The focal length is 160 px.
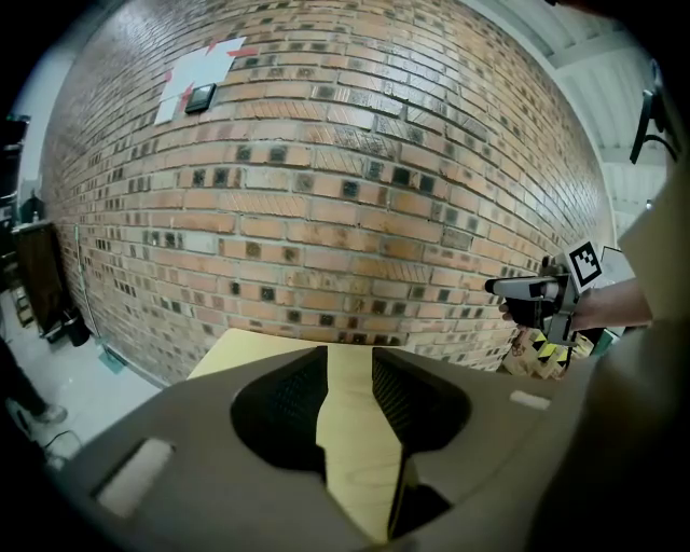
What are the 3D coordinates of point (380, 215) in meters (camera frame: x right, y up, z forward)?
(0.081, 0.144, 0.392)

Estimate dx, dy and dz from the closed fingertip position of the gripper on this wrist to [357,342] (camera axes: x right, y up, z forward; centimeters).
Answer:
(2.4, -17.9, 40.1)

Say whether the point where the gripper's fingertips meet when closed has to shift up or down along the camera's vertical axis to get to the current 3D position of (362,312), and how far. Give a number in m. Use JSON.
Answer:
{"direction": "down", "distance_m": 0.067}

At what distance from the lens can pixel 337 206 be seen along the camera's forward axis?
0.377 metres

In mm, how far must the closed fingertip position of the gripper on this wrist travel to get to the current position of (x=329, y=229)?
329

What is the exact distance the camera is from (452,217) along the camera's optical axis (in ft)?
1.341

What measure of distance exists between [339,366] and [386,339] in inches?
7.61

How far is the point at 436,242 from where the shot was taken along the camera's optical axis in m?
0.427

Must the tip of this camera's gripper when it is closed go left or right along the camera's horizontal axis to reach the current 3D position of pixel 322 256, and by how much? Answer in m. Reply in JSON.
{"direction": "left", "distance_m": 0.072}

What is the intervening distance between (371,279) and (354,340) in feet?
0.705

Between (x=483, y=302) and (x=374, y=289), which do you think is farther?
(x=483, y=302)

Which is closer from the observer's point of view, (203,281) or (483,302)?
(203,281)

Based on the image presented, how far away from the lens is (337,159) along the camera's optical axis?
1.116 ft

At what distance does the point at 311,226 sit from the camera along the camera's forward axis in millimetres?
387

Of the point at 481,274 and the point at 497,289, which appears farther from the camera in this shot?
the point at 481,274

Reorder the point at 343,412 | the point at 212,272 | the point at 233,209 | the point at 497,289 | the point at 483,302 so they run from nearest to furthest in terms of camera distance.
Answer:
the point at 497,289 < the point at 343,412 < the point at 233,209 < the point at 212,272 < the point at 483,302

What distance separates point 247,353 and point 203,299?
0.773 ft

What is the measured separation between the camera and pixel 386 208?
0.388 meters

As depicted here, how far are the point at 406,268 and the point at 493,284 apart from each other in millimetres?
249

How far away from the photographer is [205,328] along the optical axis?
0.449 m

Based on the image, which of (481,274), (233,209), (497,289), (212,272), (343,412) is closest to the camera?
(497,289)

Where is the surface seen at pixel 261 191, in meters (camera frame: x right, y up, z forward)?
(-0.211, 0.198, 0.347)

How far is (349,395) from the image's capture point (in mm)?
321

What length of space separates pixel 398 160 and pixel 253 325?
0.625 metres

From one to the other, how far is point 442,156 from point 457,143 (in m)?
0.078

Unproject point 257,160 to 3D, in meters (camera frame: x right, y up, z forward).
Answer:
(-0.221, 0.273, 0.320)

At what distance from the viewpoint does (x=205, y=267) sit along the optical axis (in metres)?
0.388
